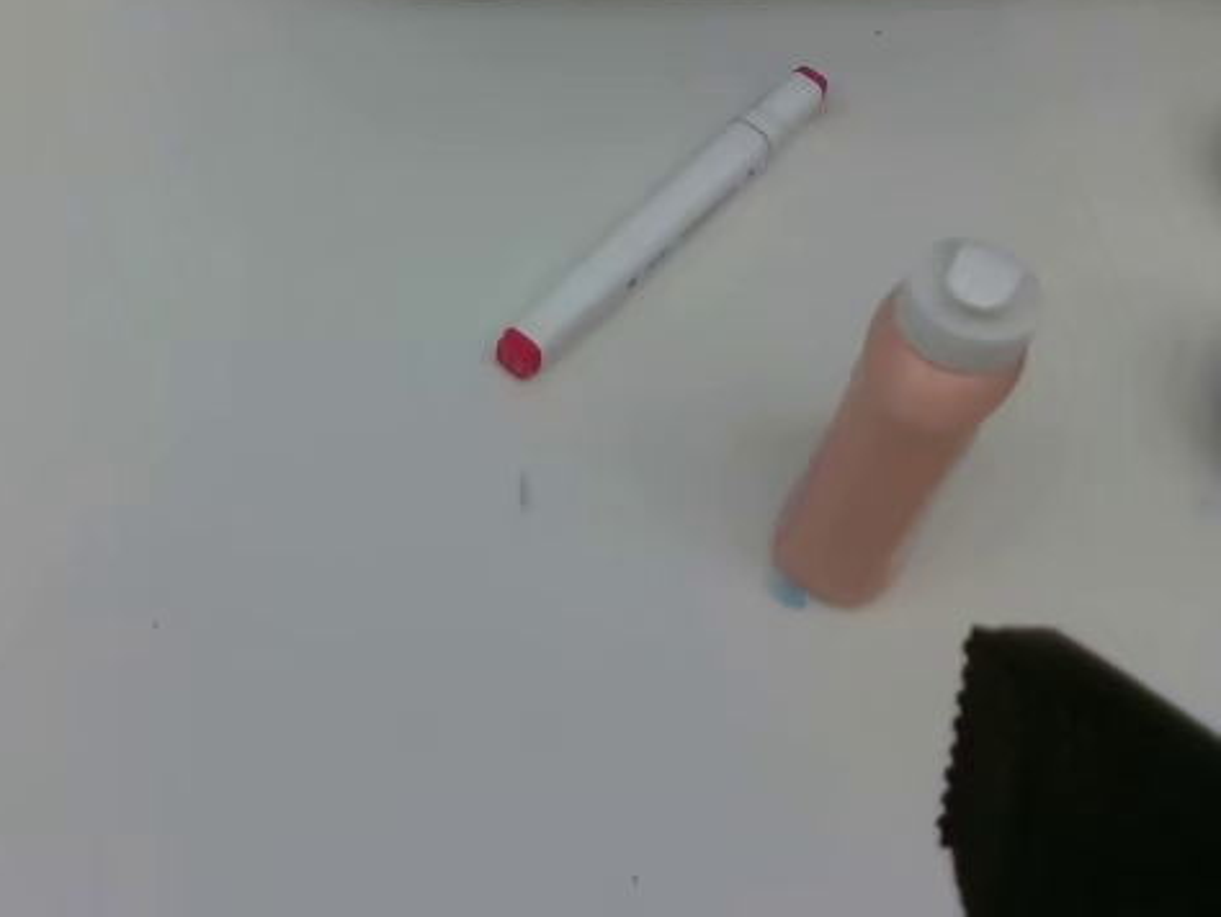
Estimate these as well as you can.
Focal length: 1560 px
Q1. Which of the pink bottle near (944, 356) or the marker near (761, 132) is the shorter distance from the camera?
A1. pink bottle

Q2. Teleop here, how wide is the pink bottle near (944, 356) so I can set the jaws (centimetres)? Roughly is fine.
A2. 3

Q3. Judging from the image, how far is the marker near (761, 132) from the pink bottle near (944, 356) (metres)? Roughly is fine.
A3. 0.16

